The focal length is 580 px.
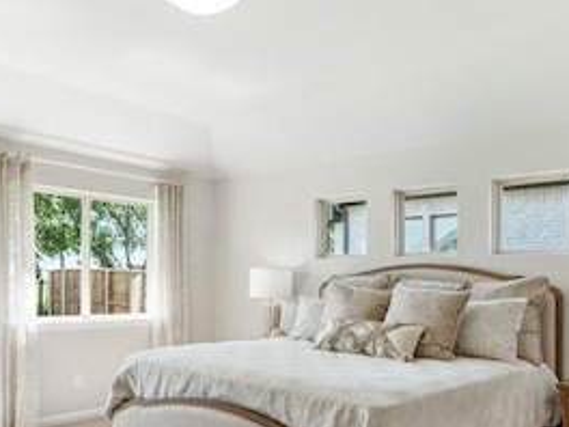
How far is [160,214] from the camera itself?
18.4 ft

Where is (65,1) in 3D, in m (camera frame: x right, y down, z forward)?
(-1.14, -1.07, 3.07)

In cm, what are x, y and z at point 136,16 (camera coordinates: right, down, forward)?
(-82, -106, 328)

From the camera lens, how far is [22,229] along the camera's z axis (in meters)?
4.48

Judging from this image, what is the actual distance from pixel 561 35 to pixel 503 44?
296 millimetres

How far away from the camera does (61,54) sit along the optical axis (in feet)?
12.2

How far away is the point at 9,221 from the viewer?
14.5 ft

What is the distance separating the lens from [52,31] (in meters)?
3.40

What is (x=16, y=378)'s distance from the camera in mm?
4275

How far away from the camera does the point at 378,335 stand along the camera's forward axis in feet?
11.9

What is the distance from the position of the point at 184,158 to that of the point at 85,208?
1068 millimetres

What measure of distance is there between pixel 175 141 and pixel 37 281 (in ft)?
5.77

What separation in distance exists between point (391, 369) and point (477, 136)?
2.06 m

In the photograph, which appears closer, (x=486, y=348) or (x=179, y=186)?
(x=486, y=348)

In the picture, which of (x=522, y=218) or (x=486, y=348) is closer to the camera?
(x=486, y=348)

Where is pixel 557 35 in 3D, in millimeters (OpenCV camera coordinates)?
(1485, -950, 3437)

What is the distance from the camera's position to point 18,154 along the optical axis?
452 centimetres

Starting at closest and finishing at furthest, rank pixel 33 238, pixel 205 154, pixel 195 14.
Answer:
pixel 195 14
pixel 33 238
pixel 205 154

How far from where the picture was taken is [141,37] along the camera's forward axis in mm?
3554

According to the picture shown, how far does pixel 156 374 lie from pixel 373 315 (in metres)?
1.63

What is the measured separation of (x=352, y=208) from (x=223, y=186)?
1536mm

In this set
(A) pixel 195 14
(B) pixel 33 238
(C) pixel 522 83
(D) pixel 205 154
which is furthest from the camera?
(D) pixel 205 154

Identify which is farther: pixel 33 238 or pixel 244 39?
pixel 33 238
